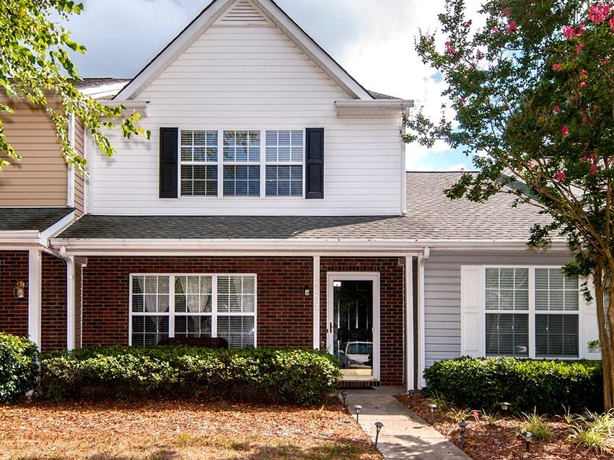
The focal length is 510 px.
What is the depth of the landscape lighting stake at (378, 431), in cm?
585.0
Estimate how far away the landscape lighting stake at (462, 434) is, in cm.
582.0
